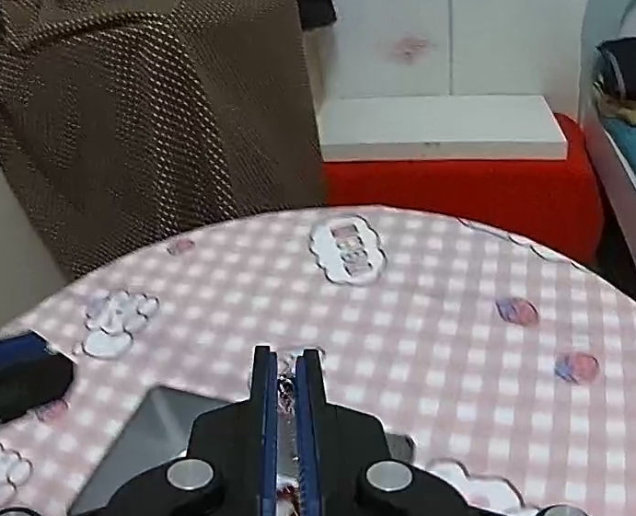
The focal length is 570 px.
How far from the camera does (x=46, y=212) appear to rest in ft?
3.463

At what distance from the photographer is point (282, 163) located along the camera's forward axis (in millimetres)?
1116

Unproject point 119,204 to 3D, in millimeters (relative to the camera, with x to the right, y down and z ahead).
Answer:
(-354, -93, 968)

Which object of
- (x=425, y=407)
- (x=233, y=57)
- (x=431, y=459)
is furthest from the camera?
(x=233, y=57)

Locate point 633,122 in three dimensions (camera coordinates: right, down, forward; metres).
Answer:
(0.753, -0.306, 1.170)

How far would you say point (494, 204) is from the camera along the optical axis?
1.306m

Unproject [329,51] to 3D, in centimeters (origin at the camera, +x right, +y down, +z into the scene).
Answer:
(3.6, -56.9, 150.3)

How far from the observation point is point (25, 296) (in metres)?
1.071

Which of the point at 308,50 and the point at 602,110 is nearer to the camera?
the point at 602,110

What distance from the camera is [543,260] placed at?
0.440 m

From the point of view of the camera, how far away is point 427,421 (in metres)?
0.337

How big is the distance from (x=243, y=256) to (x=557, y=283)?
0.871 feet

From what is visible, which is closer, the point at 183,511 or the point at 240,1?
the point at 183,511

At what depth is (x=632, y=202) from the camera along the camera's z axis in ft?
3.504

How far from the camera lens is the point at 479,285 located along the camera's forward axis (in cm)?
43.0

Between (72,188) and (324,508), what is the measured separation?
1.051 metres

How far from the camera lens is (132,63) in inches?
31.38

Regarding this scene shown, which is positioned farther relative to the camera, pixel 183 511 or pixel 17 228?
pixel 17 228

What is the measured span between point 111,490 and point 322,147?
118.7cm

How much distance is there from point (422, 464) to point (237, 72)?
784mm

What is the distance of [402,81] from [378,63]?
85mm

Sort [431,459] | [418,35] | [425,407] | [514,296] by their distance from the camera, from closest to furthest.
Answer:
[431,459] < [425,407] < [514,296] < [418,35]

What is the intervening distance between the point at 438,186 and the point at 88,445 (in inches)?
43.50
